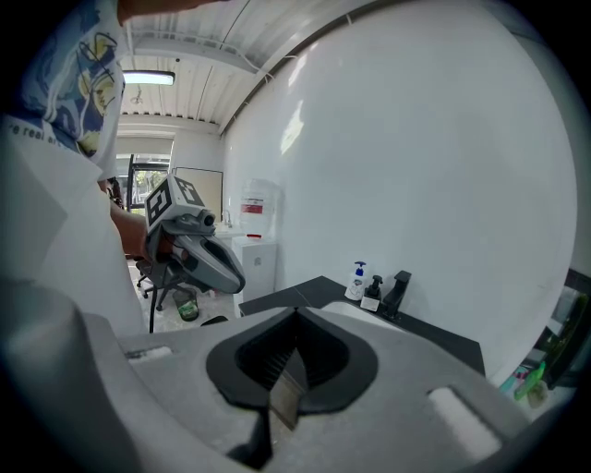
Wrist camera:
In camera coordinates, the point at (330, 137) has a depth of 66 centimetres.
The camera is separated from the point at (309, 228) by 82 centimetres.
The point at (342, 121) has a depth from the camera of 59 centimetres.
Between the point at (381, 148) and the point at (220, 180), the one that lies farther from the camera is the point at (220, 180).
In this image, the depth of the point at (331, 119) is roughly 63 centimetres.
The estimated depth of the point at (344, 194) from the camera is 63 centimetres.
